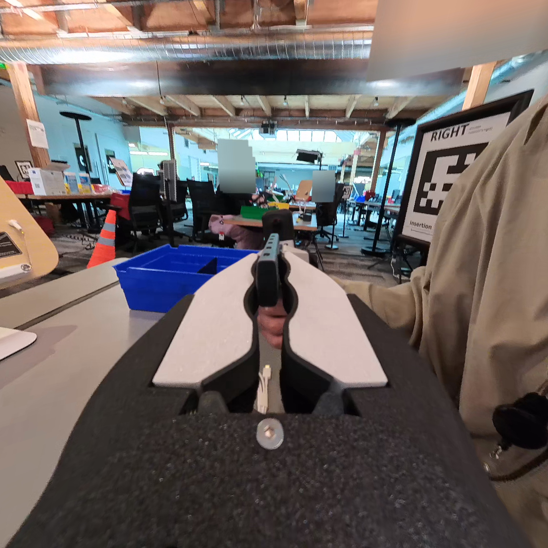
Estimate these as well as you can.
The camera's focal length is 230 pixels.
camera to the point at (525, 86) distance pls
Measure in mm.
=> About 3028 mm.
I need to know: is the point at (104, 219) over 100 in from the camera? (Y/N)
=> Y.
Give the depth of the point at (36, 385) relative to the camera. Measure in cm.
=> About 30.6 cm.
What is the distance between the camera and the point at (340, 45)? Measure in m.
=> About 2.885 m.
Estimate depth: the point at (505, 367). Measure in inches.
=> About 9.0 in.
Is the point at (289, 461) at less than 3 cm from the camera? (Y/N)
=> N.
